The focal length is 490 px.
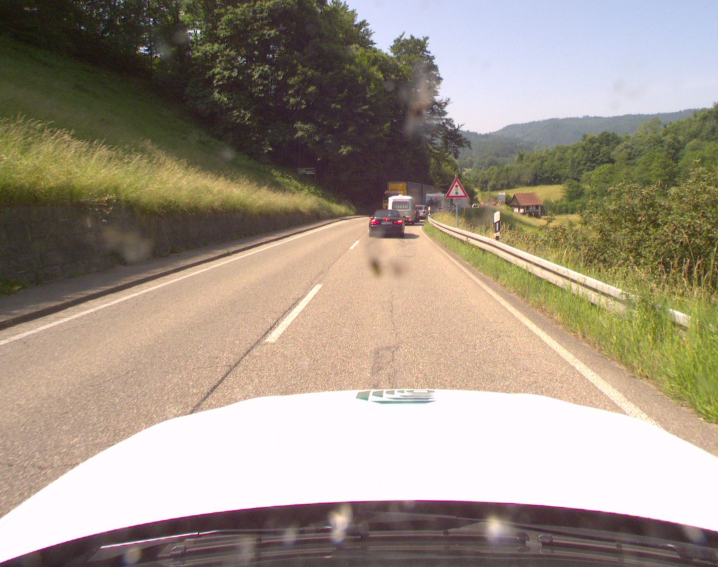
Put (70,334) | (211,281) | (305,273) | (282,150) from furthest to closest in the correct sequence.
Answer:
(282,150) > (305,273) > (211,281) > (70,334)

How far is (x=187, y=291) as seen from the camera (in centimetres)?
919

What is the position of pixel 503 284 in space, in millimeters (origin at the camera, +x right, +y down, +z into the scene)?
(2718, 2, 9013)

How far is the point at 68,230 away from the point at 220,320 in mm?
6140

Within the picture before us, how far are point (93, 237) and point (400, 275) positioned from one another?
7.17 m

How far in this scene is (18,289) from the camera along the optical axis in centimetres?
894

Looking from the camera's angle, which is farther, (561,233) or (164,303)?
(561,233)

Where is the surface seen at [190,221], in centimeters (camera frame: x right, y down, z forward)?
(-577, -217, 1707)

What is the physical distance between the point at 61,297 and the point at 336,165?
4620cm

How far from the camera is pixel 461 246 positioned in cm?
1581

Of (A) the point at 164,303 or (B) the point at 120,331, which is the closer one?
(B) the point at 120,331

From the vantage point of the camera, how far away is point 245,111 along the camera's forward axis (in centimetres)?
5208

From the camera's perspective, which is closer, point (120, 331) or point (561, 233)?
point (120, 331)

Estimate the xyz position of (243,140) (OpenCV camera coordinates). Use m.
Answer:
(-13.81, -17.10, 57.65)

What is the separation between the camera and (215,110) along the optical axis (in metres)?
51.2

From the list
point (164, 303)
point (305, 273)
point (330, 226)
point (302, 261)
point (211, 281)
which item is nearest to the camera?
point (164, 303)

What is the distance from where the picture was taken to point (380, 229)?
2285cm

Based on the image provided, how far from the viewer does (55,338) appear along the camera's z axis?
6.29m

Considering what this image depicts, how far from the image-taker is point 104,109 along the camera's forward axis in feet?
134

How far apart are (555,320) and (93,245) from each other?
10267 mm

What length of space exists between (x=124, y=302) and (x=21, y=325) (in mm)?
1578

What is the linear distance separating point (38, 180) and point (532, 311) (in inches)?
383

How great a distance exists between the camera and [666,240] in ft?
34.1
